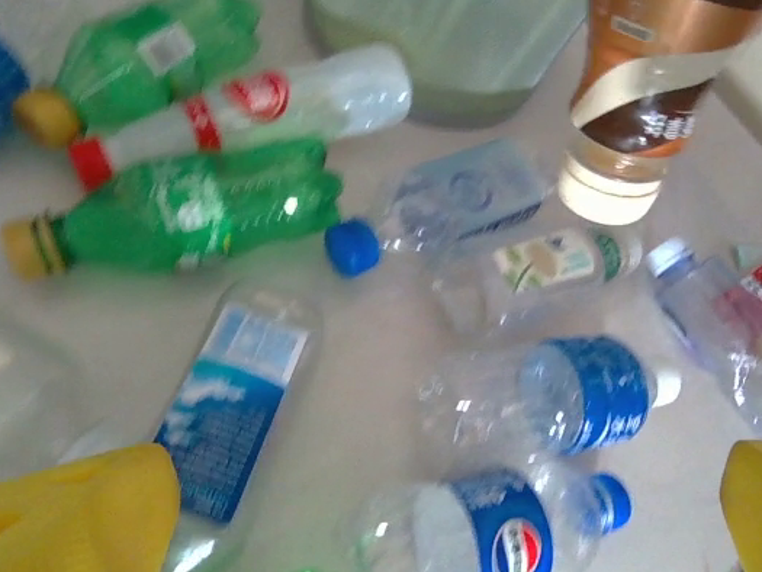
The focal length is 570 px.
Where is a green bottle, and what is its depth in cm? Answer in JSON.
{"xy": [174, 218], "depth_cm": 27.2}
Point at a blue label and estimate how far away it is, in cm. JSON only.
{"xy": [611, 389], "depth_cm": 30.0}
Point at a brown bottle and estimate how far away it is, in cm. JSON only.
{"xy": [669, 29], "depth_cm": 13.9}
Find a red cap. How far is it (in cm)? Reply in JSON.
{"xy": [90, 163], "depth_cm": 29.8}
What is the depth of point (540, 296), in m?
0.33
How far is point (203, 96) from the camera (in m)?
0.33
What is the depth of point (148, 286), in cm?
30.5
